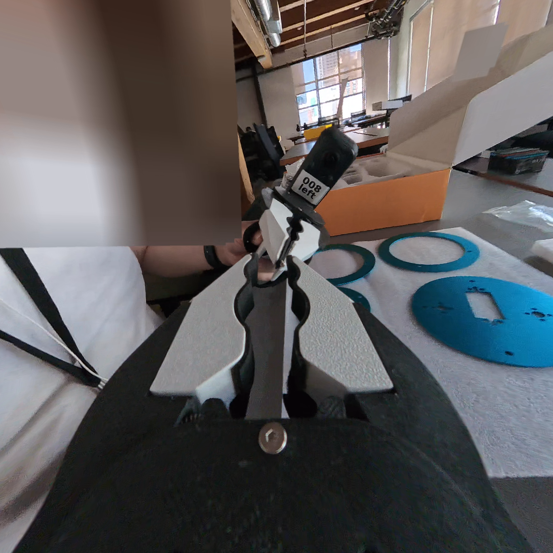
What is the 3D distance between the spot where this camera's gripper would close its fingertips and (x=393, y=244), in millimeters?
281

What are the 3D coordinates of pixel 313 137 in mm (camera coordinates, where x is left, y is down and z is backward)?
(-460, -1742, -2908)

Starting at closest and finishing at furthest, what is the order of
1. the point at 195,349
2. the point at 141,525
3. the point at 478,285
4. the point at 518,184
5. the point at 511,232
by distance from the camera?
the point at 141,525 < the point at 195,349 < the point at 478,285 < the point at 511,232 < the point at 518,184

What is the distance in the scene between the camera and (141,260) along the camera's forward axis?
0.422 m

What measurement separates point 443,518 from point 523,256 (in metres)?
0.365

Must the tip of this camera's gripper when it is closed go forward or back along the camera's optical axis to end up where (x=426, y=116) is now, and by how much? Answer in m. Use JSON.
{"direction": "forward", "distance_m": 0.441}

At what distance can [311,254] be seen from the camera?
20.5cm

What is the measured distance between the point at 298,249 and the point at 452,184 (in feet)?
1.914

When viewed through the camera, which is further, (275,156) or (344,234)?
(275,156)

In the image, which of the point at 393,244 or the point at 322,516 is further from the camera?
the point at 393,244

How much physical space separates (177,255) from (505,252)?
46.4 centimetres

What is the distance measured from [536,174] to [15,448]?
89.9 cm

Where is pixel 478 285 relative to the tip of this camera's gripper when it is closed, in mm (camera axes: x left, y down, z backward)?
(-217, 23, -94)

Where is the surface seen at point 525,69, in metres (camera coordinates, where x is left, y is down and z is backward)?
(-0.322, -0.267, -0.300)

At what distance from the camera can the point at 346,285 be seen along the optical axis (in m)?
0.297

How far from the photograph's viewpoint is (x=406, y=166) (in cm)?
49.9

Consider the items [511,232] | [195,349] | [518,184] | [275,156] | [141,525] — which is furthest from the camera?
[275,156]

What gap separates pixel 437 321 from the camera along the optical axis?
0.717 ft

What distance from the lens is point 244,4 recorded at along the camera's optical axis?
4.053 meters

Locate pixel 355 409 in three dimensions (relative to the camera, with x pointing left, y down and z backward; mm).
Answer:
(-21, 35, -61)

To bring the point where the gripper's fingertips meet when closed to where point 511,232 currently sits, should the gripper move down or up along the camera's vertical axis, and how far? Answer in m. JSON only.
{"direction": "up", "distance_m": 0.049}

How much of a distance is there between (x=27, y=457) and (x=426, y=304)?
0.391 metres

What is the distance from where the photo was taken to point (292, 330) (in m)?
0.251

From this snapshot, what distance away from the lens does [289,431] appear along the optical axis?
0.051m

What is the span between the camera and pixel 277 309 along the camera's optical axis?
289mm

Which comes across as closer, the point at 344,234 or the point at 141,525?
the point at 141,525

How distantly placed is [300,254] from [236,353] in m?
0.125
